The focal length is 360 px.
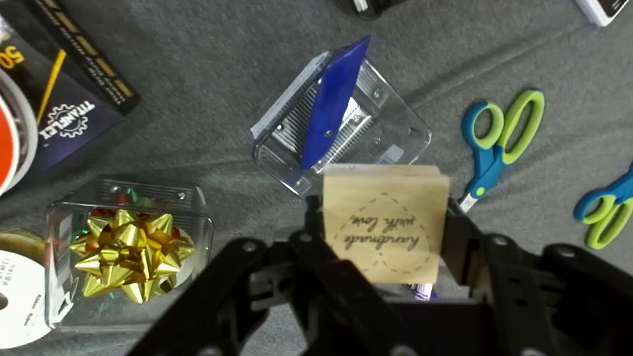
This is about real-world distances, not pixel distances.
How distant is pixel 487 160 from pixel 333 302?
36.7cm

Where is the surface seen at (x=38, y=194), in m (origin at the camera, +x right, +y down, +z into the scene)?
(-0.225, 0.011, 0.294)

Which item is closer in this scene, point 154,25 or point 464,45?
point 154,25

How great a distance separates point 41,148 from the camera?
230mm

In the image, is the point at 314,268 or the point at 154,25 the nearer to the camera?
the point at 314,268

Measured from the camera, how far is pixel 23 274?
293 millimetres

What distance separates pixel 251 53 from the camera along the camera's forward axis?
29.9 centimetres

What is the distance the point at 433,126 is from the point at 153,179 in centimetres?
27.3

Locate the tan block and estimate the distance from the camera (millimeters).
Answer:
(385, 207), 151 millimeters

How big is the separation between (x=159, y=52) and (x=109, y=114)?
0.072 meters

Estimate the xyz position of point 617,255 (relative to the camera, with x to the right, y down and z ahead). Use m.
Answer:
(0.448, 0.113, 0.541)

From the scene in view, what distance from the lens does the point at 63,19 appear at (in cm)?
24.5

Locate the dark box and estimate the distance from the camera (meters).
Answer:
(81,91), 0.227 meters

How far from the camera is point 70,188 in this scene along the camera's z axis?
0.981 ft

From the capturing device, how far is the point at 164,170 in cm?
31.5

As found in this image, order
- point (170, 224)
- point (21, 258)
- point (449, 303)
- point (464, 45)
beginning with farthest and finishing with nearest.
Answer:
1. point (464, 45)
2. point (21, 258)
3. point (170, 224)
4. point (449, 303)

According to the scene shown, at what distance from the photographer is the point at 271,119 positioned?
0.319 metres

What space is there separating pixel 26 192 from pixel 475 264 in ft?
1.086

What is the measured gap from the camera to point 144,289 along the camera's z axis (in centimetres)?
24.4
